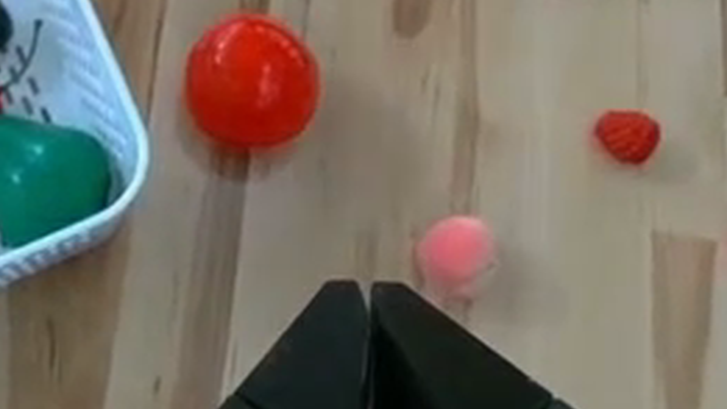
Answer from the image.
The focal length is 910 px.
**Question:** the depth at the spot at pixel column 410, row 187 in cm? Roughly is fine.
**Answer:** ~39 cm

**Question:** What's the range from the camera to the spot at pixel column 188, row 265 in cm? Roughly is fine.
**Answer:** ~36 cm

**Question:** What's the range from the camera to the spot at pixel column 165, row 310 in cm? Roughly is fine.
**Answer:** ~36 cm

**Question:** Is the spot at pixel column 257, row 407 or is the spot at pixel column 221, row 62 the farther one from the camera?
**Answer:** The spot at pixel column 221, row 62

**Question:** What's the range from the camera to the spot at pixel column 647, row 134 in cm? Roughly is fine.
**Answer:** ~41 cm

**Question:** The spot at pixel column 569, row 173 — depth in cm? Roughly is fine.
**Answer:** ~41 cm

